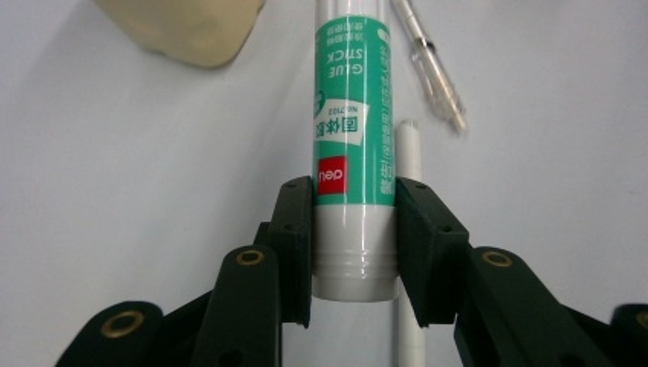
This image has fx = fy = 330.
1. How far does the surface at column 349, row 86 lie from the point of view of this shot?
about 8.4 centimeters
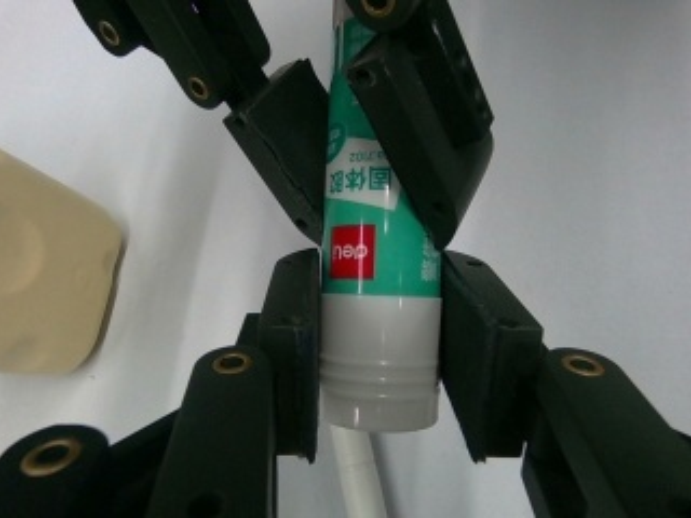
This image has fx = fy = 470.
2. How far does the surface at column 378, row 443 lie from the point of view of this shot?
about 16.9 centimeters
